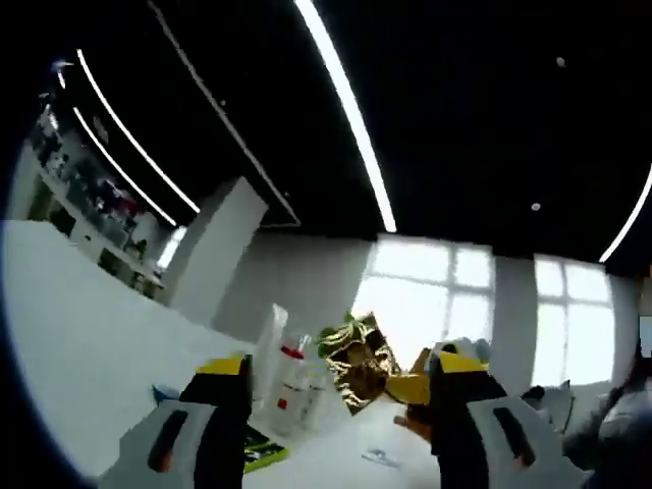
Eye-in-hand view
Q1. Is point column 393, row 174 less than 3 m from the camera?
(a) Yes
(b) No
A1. a

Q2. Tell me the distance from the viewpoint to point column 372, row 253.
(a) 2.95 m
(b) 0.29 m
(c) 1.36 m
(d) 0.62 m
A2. a

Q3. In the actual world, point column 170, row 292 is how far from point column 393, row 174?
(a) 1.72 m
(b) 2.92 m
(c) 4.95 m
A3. b

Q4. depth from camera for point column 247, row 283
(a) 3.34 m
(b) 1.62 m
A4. a

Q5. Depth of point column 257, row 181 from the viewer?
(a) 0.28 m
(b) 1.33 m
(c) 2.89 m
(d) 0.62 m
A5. c

